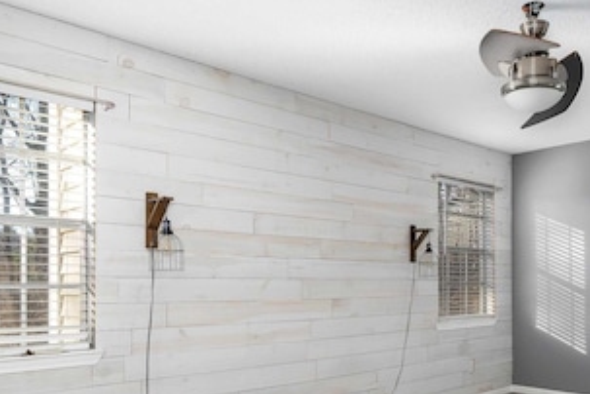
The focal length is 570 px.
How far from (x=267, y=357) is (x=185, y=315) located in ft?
2.19

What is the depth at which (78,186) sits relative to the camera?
11.1 feet

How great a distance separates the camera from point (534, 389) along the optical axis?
5316 mm

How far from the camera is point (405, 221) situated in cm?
485

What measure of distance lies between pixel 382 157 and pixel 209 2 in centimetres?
209

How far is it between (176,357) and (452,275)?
2.82m

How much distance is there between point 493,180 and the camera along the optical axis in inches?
223

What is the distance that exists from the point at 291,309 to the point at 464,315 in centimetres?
214

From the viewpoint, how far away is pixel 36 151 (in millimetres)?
3311

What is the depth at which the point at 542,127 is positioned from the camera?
4.87 meters

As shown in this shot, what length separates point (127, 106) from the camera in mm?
3581

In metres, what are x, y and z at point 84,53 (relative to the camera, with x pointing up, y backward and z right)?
(0.75, -3.50, -1.10)

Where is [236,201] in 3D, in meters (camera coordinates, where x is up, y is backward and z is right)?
(-0.05, -3.88, -0.35)

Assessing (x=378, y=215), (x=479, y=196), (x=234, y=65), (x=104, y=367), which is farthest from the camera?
(x=479, y=196)

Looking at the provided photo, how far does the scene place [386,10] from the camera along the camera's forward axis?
3040 mm

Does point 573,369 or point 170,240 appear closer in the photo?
point 170,240

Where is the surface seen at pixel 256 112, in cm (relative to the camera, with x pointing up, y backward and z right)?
(55, -408, -23)

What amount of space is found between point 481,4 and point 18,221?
2588mm

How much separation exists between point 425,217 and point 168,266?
241 cm

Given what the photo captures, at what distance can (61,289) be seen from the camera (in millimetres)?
3289

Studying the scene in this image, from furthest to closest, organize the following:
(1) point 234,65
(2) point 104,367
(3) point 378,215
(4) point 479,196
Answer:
1. (4) point 479,196
2. (3) point 378,215
3. (1) point 234,65
4. (2) point 104,367

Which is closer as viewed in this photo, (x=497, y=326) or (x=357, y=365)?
(x=357, y=365)

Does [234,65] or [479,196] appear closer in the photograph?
[234,65]
